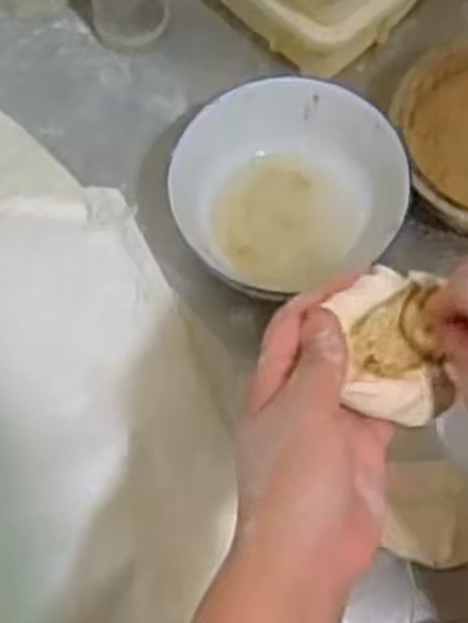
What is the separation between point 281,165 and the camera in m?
0.67

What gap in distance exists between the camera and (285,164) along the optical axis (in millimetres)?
670

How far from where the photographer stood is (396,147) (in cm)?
63.7

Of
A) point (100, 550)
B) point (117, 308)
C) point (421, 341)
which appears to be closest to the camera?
point (421, 341)

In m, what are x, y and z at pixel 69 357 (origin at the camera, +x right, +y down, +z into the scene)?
(-0.100, 0.028, 0.621)

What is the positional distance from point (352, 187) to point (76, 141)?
0.655 ft

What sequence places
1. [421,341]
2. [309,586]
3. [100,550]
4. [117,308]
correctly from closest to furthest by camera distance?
[309,586] → [421,341] → [100,550] → [117,308]

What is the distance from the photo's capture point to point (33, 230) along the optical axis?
660mm

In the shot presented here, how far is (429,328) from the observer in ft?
1.49

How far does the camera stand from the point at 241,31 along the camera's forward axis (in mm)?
745

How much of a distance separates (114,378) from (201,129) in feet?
0.55

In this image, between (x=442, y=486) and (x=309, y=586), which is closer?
(x=309, y=586)

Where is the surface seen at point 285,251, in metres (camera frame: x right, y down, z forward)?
(0.034, -0.040, 0.673)

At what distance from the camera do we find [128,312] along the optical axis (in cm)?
64.2

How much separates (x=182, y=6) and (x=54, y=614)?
1.487 feet

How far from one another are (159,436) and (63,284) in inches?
4.61

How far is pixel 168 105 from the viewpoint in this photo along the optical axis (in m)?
0.73

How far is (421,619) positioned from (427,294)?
0.23 meters

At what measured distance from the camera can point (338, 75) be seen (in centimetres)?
73.7

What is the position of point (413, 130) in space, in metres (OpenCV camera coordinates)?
(0.117, -0.118, 0.670)

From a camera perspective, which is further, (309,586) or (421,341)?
(421,341)

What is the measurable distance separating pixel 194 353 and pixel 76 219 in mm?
121
